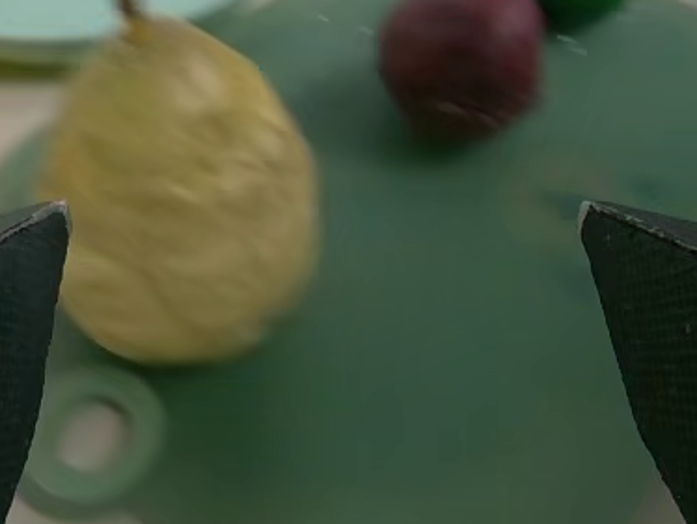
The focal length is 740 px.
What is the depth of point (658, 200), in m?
0.25
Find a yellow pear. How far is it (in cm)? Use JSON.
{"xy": [181, 170], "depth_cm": 15.2}
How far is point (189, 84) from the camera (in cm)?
15.4
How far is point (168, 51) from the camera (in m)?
0.15
